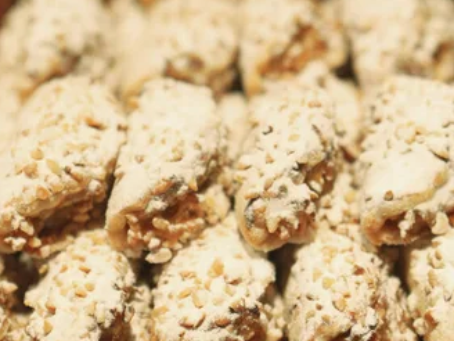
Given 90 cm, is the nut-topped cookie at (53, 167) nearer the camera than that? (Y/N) Y
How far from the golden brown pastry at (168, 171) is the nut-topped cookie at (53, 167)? 3.7 cm
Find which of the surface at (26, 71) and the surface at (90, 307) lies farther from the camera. the surface at (26, 71)
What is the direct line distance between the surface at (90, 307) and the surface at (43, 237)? 3.7 cm
